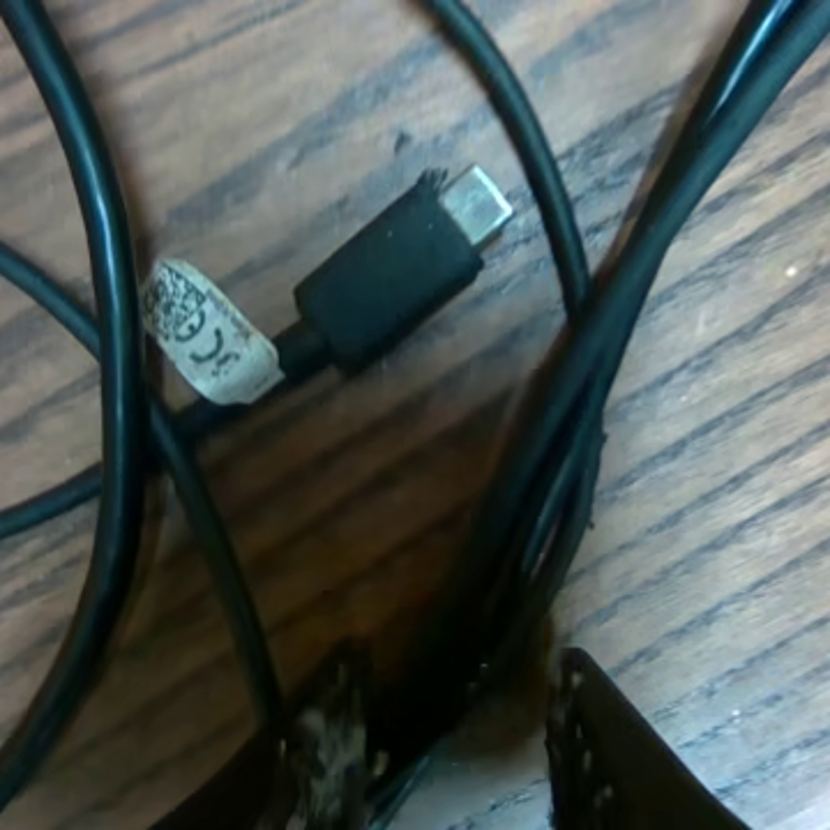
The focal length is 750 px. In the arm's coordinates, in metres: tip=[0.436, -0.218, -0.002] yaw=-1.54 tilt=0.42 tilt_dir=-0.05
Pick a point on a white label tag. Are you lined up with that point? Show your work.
White label tag: pixel (217, 346)
Where the gripper would land: (464, 675)
Gap right in the image ≈ -0.032 m
Gap up in the image ≈ 0.042 m
Image right, in the arm's axes = (cos(yaw), sin(yaw)) = (cos(-1.54), sin(-1.54)) = (0.031, -1.000)
Image up, in the arm's axes = (-sin(yaw), cos(yaw)) = (1.000, 0.031)
Move = gap right × image right + gap up × image up = -0.032 × (0.031, -1.000) + 0.042 × (1.000, 0.031) = (0.041, 0.033) m
New position = tip + move = (0.436, -0.218) + (0.041, 0.033) = (0.477, -0.185) m
Length of the move = √(0.041² + 0.033²) = 0.053 m
Lined up (within 0.02 m)? 0.053 ≥ 0.02, so no
